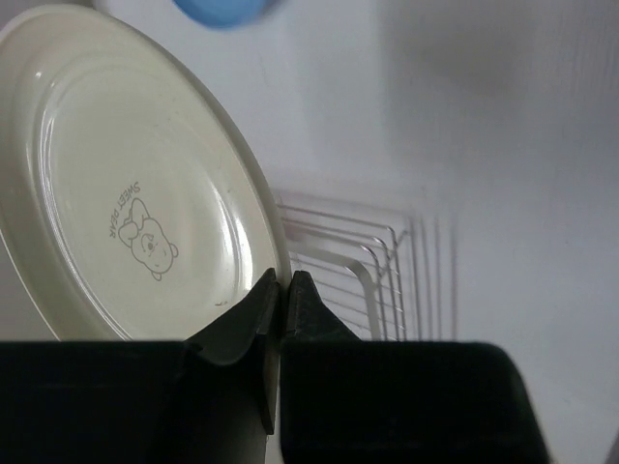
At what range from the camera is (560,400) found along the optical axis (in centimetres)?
40.8

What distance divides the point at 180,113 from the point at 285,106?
0.300 m

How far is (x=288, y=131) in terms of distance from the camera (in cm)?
44.6

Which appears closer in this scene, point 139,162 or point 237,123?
point 139,162

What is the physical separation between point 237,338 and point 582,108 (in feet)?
0.962

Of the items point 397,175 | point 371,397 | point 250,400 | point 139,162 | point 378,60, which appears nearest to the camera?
point 371,397

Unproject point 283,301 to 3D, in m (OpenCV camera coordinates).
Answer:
(-0.006, 0.022, 0.129)

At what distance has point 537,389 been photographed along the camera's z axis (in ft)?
1.377

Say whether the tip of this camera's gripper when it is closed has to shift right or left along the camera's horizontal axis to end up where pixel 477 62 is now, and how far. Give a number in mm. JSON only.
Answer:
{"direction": "right", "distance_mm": 137}

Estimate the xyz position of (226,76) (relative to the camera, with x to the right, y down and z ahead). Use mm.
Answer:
(-92, -194, 460)

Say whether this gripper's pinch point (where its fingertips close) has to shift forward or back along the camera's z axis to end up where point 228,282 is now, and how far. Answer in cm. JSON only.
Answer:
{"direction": "forward", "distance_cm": 2.0}

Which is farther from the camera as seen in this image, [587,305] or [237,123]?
[237,123]

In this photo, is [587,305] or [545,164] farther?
[587,305]

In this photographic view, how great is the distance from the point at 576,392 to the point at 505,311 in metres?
0.112

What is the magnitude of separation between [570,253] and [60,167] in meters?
0.375

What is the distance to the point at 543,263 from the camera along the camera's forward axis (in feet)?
1.104

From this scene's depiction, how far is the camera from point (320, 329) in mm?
87

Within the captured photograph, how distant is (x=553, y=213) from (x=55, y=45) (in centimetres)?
34.7

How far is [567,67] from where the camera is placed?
9.88 inches

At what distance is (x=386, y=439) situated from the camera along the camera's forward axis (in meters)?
0.029

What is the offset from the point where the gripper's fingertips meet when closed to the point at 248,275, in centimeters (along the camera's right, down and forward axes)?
(-1.8, 0.1, 1.4)

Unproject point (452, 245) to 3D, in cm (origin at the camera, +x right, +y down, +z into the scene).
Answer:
(15.4, 1.0, 38.8)

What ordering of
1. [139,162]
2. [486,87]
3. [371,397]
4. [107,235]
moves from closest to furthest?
[371,397], [139,162], [107,235], [486,87]

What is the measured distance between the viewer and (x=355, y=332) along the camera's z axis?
23.21 inches

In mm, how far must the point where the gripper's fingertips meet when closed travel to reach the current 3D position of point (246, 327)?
62

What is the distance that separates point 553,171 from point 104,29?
0.308 meters

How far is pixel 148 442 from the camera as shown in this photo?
3.5cm
